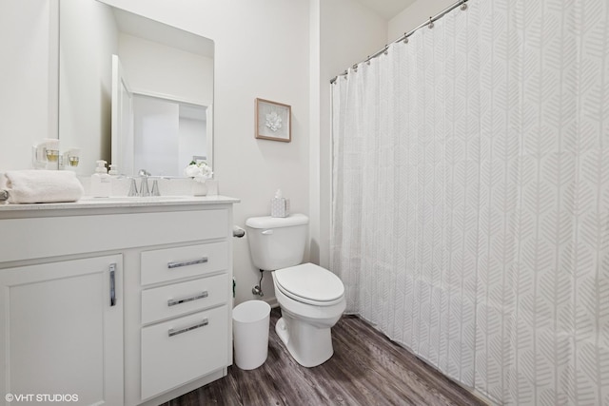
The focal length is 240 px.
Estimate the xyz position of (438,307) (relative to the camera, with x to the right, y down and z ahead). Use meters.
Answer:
(0.69, 0.54, 1.24)

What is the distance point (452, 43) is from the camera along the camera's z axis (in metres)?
1.14

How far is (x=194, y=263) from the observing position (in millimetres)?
1050

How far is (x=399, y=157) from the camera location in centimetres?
143

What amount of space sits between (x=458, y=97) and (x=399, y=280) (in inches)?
40.4

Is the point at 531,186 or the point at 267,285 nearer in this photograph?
the point at 531,186

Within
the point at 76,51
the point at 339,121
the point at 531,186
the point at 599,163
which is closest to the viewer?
the point at 599,163

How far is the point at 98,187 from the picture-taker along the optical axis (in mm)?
1227

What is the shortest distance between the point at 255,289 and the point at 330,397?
850 mm

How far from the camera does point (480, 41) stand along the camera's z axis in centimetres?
104

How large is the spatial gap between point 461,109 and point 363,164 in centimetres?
67

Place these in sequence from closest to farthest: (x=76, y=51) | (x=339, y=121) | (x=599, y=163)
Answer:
1. (x=599, y=163)
2. (x=76, y=51)
3. (x=339, y=121)

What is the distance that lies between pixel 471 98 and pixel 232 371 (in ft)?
5.85

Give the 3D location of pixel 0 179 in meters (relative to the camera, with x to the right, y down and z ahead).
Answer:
(-1.20, -0.09, 0.94)

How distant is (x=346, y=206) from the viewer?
1782 mm

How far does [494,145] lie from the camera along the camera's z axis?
3.29 ft

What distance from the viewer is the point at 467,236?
43.6 inches

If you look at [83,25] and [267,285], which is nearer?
[83,25]

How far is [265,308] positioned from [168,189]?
35.9 inches

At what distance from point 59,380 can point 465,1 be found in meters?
2.19

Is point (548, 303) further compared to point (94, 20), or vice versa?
point (94, 20)

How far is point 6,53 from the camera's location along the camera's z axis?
99cm

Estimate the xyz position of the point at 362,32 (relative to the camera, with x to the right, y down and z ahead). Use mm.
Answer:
(486, -1438, 2018)
